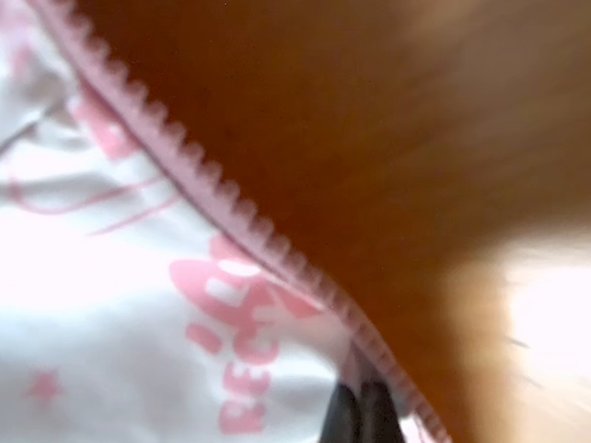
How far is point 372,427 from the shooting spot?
84 mm

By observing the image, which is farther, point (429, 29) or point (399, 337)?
point (399, 337)

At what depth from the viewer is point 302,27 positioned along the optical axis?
0.095m

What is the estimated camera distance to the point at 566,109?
7.3 cm

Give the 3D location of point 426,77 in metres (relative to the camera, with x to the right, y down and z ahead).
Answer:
(0.024, -0.025, 0.085)

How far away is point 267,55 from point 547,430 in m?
0.100

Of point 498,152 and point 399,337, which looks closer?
point 498,152

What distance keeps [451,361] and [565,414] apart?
2.6cm

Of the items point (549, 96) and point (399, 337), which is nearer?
point (549, 96)

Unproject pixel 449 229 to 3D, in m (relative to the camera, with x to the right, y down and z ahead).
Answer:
(0.032, 0.001, 0.100)

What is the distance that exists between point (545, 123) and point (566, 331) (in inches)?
1.65

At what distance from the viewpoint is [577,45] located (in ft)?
0.220

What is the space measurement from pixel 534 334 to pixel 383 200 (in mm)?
40

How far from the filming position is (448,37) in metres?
0.078

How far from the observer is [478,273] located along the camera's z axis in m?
0.101

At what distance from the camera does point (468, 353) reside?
115mm

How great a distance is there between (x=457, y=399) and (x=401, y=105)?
0.073 meters

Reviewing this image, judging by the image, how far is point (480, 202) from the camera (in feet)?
0.301

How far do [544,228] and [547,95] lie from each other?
0.025 m

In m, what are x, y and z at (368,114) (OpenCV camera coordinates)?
(0.015, -0.021, 0.097)

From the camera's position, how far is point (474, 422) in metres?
0.126
